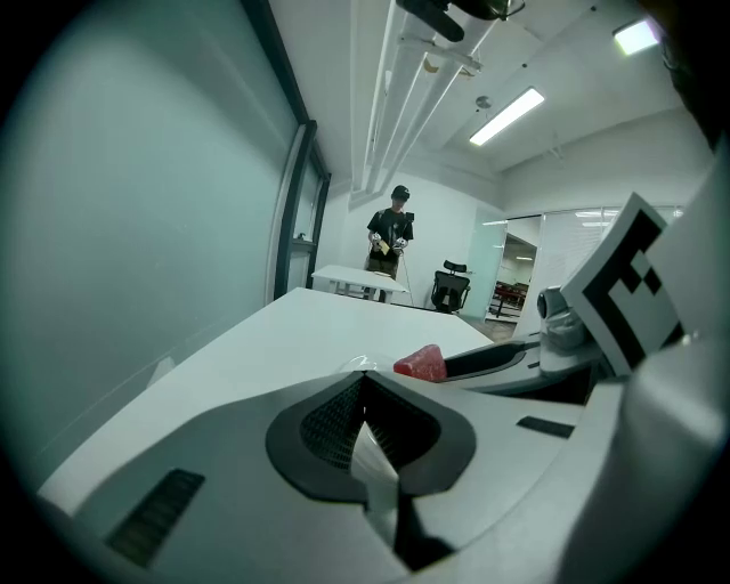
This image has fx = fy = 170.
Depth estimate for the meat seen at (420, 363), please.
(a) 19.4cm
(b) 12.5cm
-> b
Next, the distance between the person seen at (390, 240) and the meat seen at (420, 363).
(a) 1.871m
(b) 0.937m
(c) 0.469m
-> a
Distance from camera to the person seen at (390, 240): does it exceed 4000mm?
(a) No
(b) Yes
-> a
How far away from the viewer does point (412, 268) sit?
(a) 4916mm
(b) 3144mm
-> b
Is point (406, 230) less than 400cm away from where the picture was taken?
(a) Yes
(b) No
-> a
